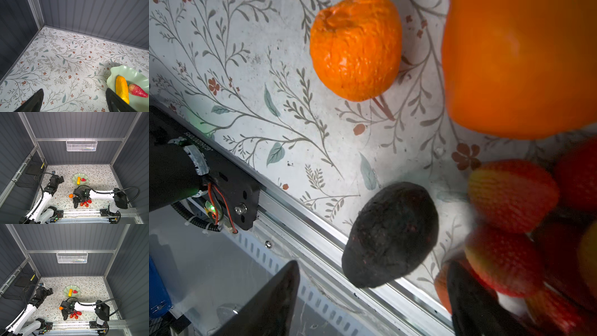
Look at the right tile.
camera range to the large orange located at (545, 64) ... 48 mm
straight-line distance the large orange located at (545, 64) to the point at (186, 129) ... 333 mm
line length the point at (187, 286) to the point at (544, 143) ... 612 mm
depth reading for the point at (194, 324) ... 455 mm
the point at (544, 143) depth from viewpoint ... 105 mm
the point at (340, 319) → the point at (539, 290) length ... 208 mm
front-most of the point at (186, 129), the point at (261, 292) ... the point at (261, 292)
viewer distance to the point at (539, 290) ... 96 mm
